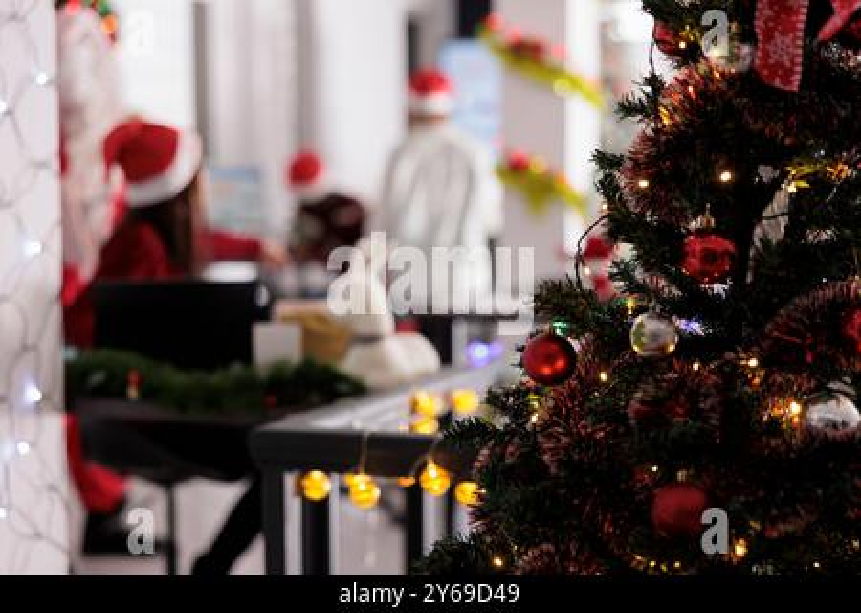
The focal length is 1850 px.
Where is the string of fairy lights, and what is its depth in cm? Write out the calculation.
Location: (419, 470)
Edge pixels: (312, 500), (481, 405)
Size in the image = sqrt((481 - 312)^2 + (500 - 405)^2) = 194 px
True size ≈ 36.9 cm
Distance from the camera = focal length * true size / size in the image = 1850 * 36.9 / 194 = 351.9 cm
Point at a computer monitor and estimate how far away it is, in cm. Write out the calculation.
Location: (180, 320)
Edge pixels: (96, 317), (264, 318)
Size in the image = sqrt((264 - 96)^2 + (318 - 317)^2) = 168 px
True size ≈ 41.7 cm
Distance from the camera = focal length * true size / size in the image = 1850 * 41.7 / 168 = 459.2 cm
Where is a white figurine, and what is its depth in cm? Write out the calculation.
Location: (375, 330)
Edge pixels: (351, 257), (404, 384)
Size in the image = sqrt((404 - 351)^2 + (384 - 257)^2) = 138 px
True size ≈ 31.9 cm
Distance from the camera = focal length * true size / size in the image = 1850 * 31.9 / 138 = 427.6 cm
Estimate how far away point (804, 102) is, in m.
2.819
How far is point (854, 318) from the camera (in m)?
2.752
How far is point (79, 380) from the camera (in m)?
4.300
